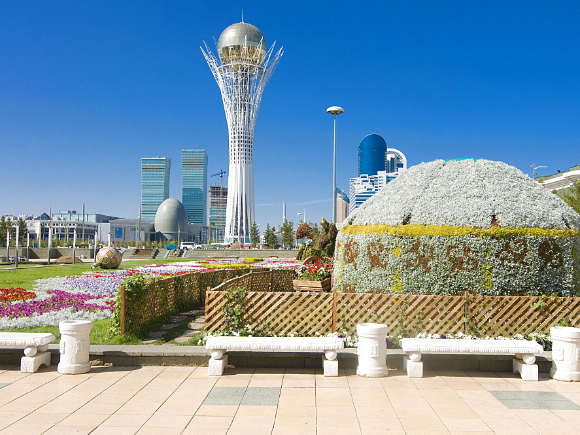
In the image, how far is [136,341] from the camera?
908 centimetres

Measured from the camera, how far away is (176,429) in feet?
16.7

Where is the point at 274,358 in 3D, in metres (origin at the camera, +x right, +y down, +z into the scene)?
(-0.26, 2.36, 7.64)

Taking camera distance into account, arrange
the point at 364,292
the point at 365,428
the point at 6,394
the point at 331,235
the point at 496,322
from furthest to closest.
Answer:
the point at 331,235
the point at 364,292
the point at 496,322
the point at 6,394
the point at 365,428

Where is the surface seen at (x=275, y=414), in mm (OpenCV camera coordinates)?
(-173, 2401, 5545)

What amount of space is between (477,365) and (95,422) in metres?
5.76

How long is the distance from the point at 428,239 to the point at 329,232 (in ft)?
39.5

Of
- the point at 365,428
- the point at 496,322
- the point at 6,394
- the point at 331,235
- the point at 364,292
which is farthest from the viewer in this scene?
the point at 331,235

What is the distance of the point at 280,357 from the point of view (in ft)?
25.0

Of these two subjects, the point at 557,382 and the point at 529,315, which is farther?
the point at 529,315

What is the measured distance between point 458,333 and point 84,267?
1085 inches

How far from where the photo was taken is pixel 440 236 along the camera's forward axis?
9225 mm

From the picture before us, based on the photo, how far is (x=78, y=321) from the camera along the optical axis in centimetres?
749

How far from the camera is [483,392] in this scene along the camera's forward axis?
637cm

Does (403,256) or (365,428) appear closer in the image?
(365,428)

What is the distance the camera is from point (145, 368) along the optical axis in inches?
299

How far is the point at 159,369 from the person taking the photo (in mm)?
7521

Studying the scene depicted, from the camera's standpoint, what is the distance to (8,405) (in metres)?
5.81

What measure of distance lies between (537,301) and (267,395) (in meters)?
5.22

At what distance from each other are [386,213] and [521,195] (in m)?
2.97

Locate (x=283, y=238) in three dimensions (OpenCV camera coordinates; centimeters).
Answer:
(-104, 342, 7412)

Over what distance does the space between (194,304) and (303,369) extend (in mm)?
7741

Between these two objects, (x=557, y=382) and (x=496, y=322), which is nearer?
(x=557, y=382)
